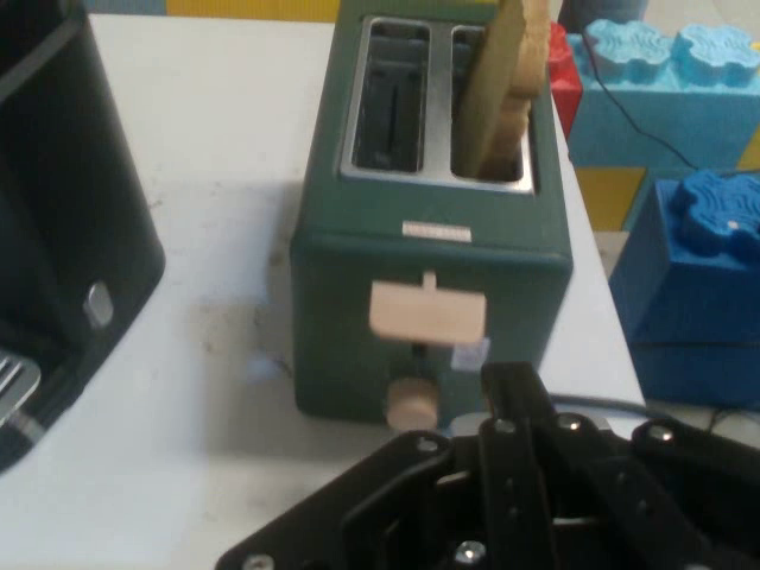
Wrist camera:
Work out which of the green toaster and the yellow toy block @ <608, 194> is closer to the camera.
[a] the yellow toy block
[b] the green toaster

[b]

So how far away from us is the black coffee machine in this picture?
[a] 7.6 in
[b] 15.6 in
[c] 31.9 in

[b]

